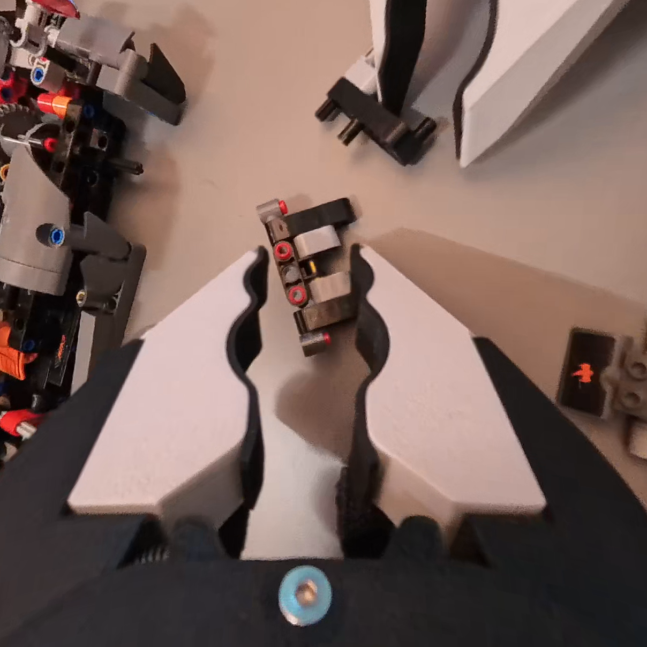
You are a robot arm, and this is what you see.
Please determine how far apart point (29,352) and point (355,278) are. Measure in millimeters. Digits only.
140
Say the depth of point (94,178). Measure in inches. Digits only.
6.9
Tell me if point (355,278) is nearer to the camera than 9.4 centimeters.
no
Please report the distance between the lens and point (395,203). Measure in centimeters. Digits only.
14.9
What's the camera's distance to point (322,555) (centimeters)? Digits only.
16.1
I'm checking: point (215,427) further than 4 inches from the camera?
no
